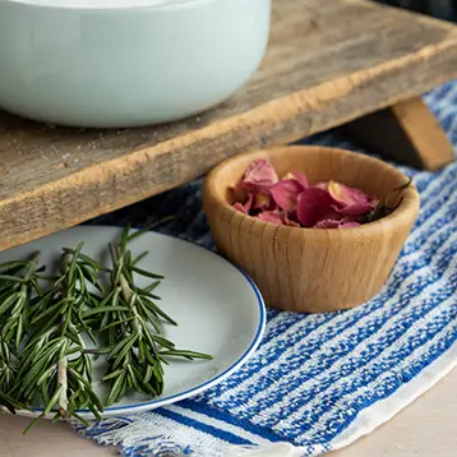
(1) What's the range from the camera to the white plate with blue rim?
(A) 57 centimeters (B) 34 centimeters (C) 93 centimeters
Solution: (C) 93 centimeters
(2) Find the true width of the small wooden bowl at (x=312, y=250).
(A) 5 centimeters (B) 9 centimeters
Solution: (B) 9 centimeters
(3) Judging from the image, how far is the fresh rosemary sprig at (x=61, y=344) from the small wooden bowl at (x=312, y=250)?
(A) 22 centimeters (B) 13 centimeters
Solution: (B) 13 centimeters
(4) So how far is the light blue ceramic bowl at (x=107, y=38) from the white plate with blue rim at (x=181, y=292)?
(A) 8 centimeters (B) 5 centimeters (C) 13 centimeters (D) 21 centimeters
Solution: (C) 13 centimeters
